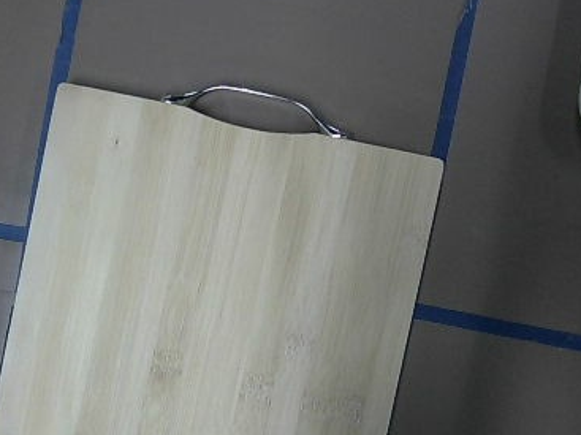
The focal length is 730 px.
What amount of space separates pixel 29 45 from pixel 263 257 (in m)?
0.199

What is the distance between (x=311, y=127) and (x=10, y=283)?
0.704 feet

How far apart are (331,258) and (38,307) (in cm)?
18.3

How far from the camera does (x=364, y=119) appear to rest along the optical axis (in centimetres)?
45.7

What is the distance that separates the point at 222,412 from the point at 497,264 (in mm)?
192

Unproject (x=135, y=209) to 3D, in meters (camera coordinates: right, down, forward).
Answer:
(-0.095, -0.005, 0.446)

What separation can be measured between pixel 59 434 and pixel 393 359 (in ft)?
0.692

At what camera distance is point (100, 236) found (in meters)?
0.446

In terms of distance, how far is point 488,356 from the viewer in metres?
0.457

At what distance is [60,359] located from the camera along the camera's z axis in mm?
447

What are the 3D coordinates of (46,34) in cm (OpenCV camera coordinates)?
(-15.3, -11.5, 45.8)

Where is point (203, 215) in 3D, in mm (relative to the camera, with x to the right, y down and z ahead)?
(-53, -1, 445)

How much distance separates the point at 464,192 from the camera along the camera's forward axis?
0.456 metres

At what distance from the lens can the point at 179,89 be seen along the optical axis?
0.458 meters

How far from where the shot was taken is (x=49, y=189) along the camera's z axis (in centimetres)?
44.8

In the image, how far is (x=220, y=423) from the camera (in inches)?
17.54

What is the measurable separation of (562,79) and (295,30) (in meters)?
0.166

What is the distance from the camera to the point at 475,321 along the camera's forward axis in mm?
457
